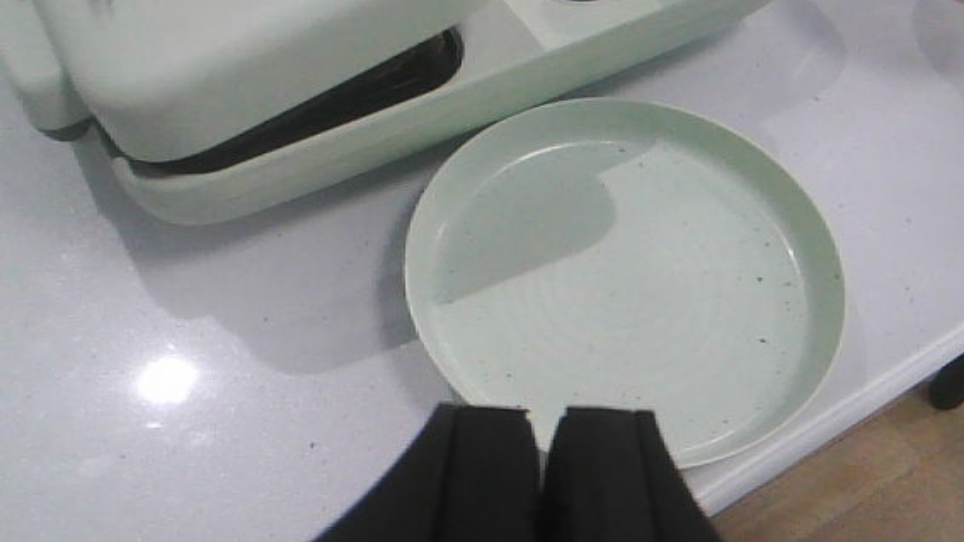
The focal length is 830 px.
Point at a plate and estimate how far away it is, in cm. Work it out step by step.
Location: (619, 254)
Endpoints: (406, 249), (844, 309)
Apparent size = √((844 − 406)² + (309 − 249)²) = 442 px
True size ≈ 18.3 cm
Depth = focal length × true size ÷ apparent size = 830 × 18.3 ÷ 442 = 34.4 cm
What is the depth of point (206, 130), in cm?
29.5
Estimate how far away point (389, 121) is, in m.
0.338
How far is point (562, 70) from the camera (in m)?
0.376
